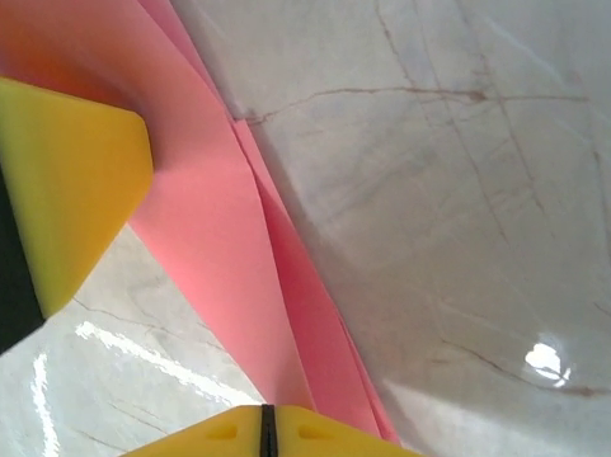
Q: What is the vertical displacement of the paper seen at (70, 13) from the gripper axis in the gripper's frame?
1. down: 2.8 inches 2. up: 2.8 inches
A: 2.
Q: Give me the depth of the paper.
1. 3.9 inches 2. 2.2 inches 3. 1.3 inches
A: 1.
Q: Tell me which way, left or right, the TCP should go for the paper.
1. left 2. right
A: 1.
